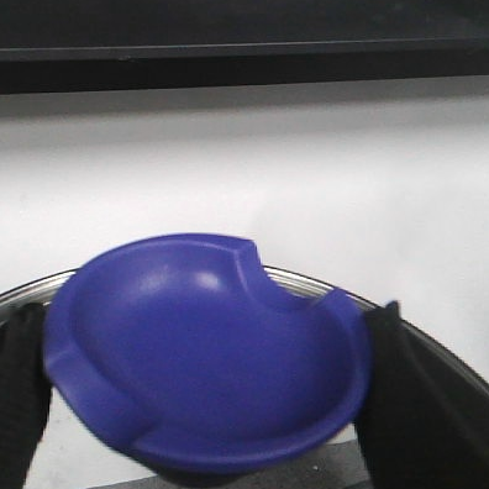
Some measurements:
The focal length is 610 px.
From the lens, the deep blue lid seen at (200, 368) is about 11 cm away.
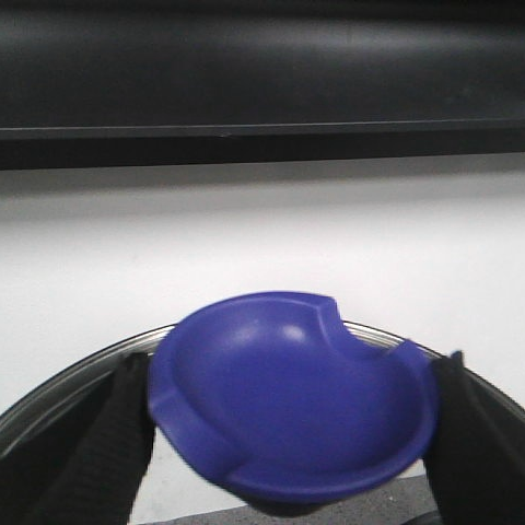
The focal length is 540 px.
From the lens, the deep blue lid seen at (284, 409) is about 11 cm away.
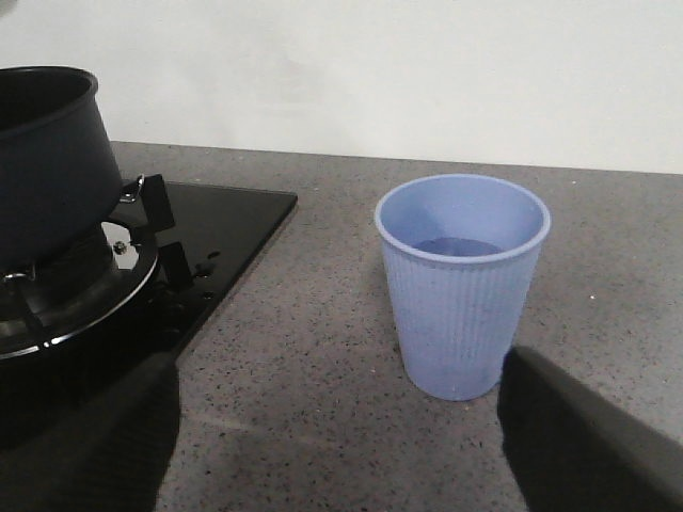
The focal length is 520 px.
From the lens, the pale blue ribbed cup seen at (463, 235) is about 30 cm away.
